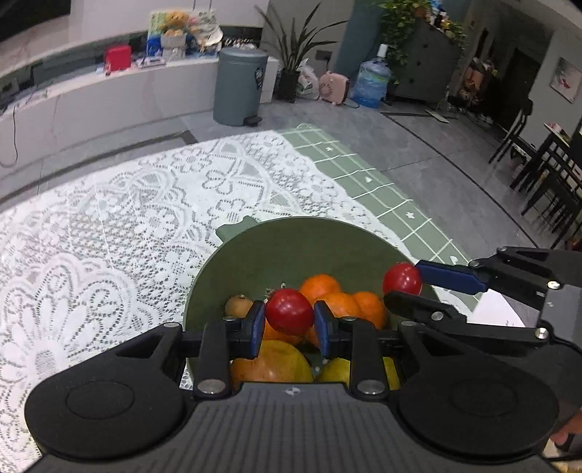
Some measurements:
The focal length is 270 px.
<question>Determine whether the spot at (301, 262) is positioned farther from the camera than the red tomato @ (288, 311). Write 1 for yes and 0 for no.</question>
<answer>1</answer>
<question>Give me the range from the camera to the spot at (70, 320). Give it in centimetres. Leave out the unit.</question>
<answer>19.4</answer>
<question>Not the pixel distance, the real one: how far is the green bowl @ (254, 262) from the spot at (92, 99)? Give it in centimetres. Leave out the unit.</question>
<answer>134.6</answer>
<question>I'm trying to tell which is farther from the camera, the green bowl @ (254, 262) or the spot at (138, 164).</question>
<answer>spot at (138, 164)</answer>
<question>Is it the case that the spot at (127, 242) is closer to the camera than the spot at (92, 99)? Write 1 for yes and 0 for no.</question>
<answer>1</answer>
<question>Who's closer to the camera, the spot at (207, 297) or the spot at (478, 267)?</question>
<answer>spot at (478, 267)</answer>
